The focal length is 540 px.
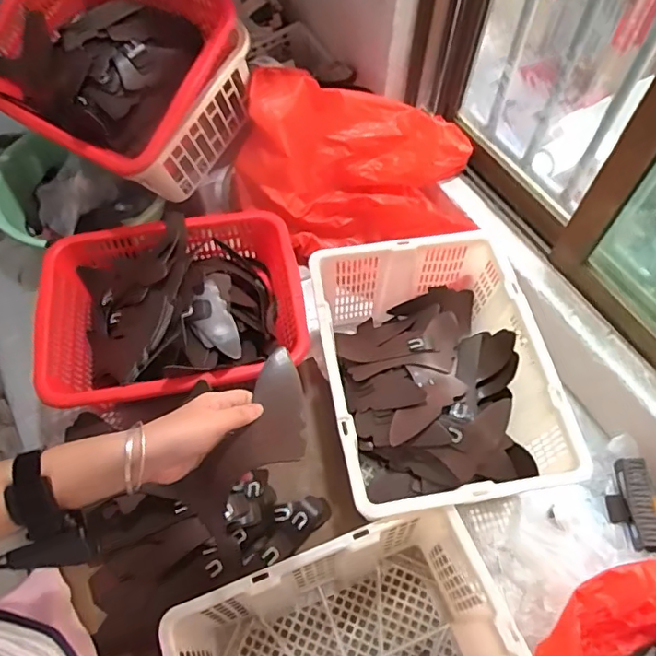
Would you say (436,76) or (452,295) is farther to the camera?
(436,76)

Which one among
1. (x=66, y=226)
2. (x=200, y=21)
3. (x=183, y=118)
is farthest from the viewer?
(x=66, y=226)

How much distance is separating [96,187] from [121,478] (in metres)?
0.711

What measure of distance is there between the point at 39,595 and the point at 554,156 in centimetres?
148.0

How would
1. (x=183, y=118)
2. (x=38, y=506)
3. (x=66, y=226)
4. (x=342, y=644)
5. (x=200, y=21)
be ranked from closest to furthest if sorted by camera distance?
(x=38, y=506) → (x=342, y=644) → (x=183, y=118) → (x=200, y=21) → (x=66, y=226)

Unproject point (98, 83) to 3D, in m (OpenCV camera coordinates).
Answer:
(-0.343, -0.365, 0.808)

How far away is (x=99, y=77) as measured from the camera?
31.98 inches

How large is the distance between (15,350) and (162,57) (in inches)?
21.14

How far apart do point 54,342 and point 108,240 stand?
18.7 cm

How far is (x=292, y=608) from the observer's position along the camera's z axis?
2.313ft

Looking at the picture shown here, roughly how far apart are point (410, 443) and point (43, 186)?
80.0 cm

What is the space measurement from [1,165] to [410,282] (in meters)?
0.776

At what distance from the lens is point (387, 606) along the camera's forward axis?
2.318 ft

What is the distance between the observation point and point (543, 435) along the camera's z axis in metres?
0.742

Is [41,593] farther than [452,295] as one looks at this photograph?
No

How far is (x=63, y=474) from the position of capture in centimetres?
43.8

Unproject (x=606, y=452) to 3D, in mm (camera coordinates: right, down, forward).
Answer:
(423, 189, 805)

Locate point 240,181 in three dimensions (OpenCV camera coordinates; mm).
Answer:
(-155, -260, 960)

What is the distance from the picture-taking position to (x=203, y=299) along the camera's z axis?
80.8 centimetres

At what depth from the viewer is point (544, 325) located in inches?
33.45

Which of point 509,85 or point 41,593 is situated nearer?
point 41,593

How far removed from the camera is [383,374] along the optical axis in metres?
0.809

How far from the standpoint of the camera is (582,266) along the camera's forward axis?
31.98 inches
